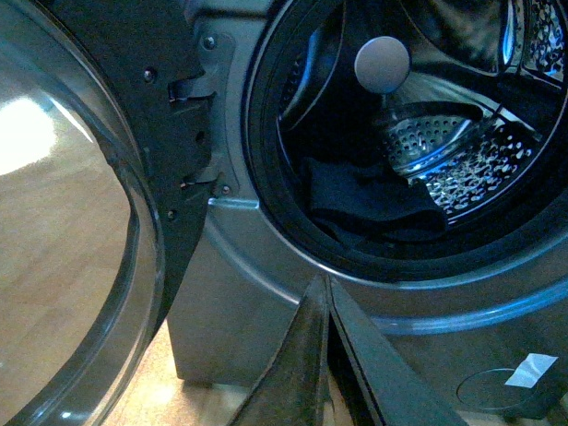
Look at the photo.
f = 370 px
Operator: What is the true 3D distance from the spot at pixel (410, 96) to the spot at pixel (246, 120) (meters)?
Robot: 0.50
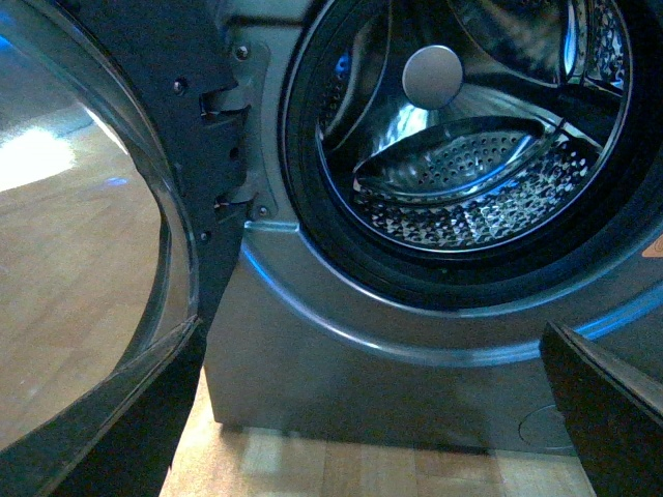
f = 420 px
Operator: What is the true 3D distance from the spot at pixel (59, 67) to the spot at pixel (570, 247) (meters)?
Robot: 0.47
